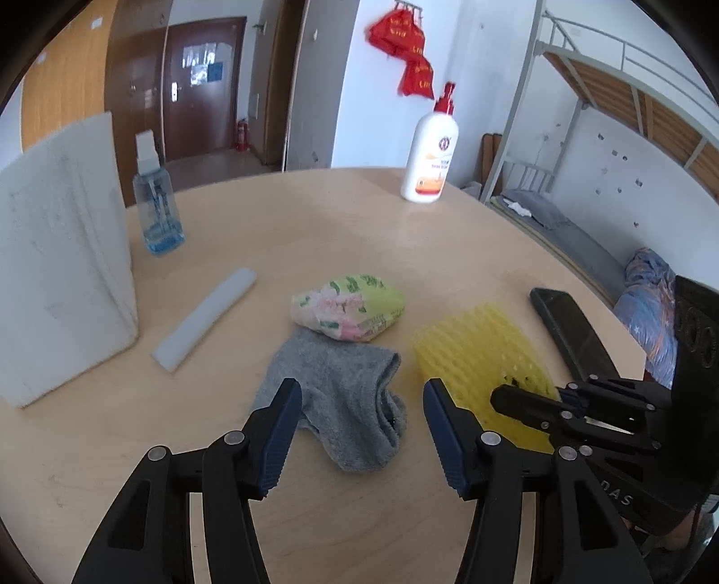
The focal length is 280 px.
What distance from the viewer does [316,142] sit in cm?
153.5

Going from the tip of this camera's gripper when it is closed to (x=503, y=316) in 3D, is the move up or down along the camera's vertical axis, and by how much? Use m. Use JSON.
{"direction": "up", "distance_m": 0.032}

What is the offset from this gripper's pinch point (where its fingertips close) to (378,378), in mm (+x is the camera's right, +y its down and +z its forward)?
(9, 0, 13)

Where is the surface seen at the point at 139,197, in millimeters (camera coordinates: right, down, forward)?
(-216, -112, 186)

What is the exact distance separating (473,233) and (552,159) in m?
2.168

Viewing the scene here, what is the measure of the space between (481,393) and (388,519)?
89mm

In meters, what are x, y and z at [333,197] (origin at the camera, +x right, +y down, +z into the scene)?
(-0.039, -0.162, 0.365)

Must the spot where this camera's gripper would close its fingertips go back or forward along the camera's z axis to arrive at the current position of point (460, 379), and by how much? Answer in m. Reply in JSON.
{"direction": "forward", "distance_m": 0.023}

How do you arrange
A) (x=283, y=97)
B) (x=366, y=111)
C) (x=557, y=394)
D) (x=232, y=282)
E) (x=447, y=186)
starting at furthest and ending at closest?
(x=283, y=97) → (x=366, y=111) → (x=447, y=186) → (x=232, y=282) → (x=557, y=394)

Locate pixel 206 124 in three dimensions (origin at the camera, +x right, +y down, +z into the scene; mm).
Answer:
(-2040, -2475, 2580)

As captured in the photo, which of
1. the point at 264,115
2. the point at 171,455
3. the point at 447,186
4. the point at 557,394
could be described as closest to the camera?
the point at 171,455

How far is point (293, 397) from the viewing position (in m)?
0.103

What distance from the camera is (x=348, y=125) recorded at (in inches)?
51.88

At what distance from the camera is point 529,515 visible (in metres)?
0.115

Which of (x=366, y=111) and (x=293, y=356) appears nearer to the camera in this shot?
(x=293, y=356)

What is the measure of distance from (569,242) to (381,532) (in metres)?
1.719

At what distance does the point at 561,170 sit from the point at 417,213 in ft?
7.113

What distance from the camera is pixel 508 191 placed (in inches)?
56.25

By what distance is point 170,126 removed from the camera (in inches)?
90.44

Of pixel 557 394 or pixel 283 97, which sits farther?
pixel 283 97

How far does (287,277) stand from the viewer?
0.232 m

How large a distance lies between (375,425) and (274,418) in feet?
0.199

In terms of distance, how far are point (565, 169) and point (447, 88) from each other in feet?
6.933

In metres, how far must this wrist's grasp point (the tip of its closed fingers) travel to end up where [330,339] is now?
0.048

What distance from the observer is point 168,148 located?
2.480 m

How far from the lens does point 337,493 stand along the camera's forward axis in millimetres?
122
